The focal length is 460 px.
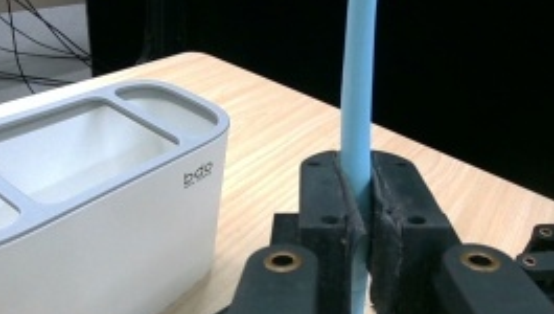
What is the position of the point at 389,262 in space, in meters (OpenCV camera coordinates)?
(0.020, 0.019, 0.079)

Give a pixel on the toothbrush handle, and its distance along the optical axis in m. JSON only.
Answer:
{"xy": [356, 63], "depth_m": 0.090}

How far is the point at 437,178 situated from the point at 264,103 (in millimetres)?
206

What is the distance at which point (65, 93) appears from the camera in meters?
0.482

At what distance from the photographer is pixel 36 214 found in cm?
17.3

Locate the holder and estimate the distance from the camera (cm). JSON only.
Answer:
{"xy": [53, 210], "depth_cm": 17.6}

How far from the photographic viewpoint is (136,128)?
252mm

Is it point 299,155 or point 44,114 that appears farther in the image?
point 299,155

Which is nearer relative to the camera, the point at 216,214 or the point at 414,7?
the point at 216,214

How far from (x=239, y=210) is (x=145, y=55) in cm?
101.2

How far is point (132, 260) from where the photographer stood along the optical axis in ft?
0.741

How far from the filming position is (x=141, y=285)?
24.3cm

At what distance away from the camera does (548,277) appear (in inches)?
6.37

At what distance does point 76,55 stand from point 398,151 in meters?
1.816

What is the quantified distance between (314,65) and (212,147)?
0.740 m

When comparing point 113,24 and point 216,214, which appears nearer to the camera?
point 216,214

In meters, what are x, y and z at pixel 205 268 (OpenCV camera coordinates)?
(-0.045, 0.072, 0.295)

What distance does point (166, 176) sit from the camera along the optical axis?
0.215m

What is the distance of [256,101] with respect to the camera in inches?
20.23
